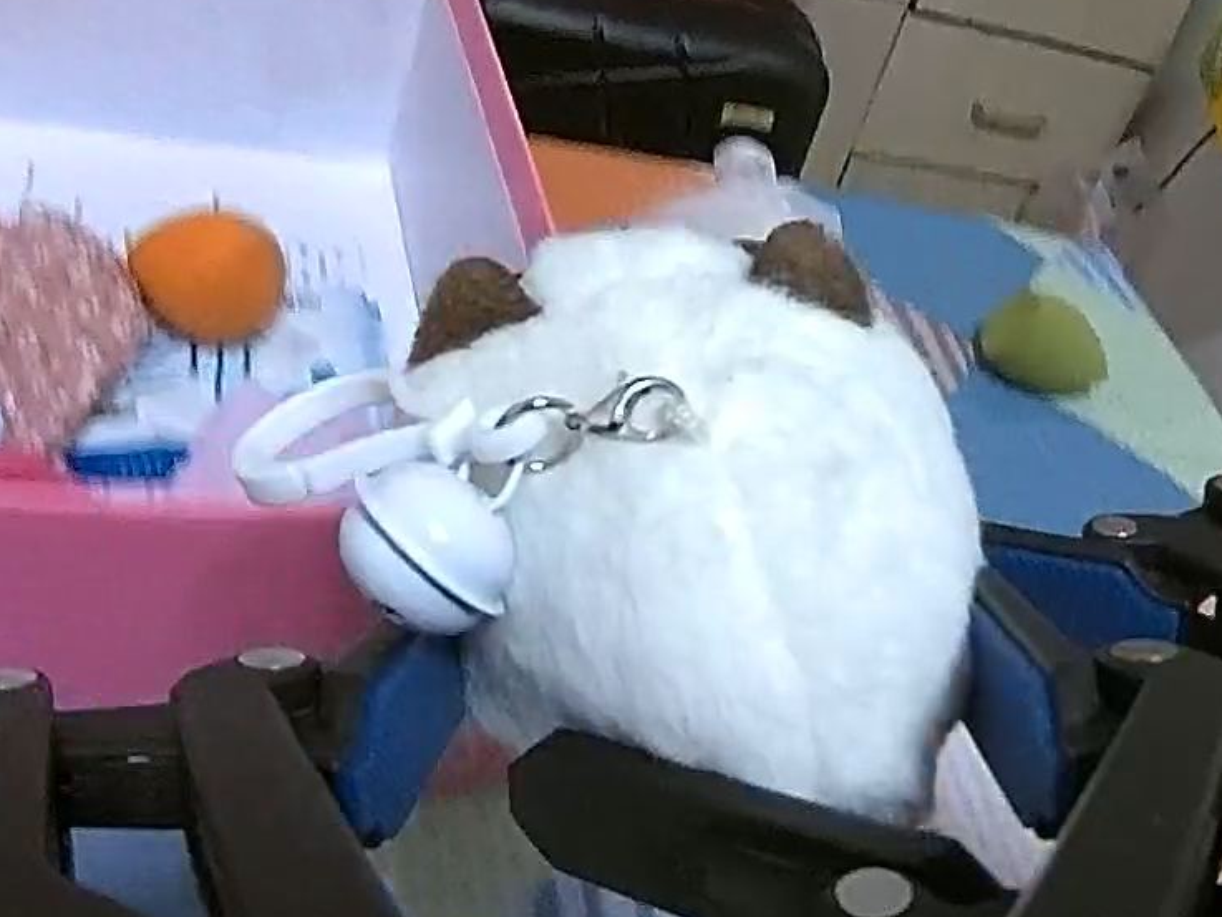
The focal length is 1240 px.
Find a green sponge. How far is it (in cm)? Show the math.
Pixel: (1038, 339)
Edges: (1000, 304), (1087, 391)
Apparent span = √((1087 − 1000)² + (391 − 304)²) = 123 px
Physical span ≈ 5.2 cm
Distance = focal length × physical span ÷ apparent span = 1240 × 5.2 ÷ 123 = 52.4 cm
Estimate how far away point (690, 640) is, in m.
0.118
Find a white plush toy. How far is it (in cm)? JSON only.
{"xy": [745, 592], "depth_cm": 12.0}
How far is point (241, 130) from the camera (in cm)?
45.8
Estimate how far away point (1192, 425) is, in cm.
53.2
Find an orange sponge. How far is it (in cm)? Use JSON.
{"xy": [209, 271], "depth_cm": 34.5}
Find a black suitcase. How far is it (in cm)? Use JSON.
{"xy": [615, 53], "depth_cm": 101.2}
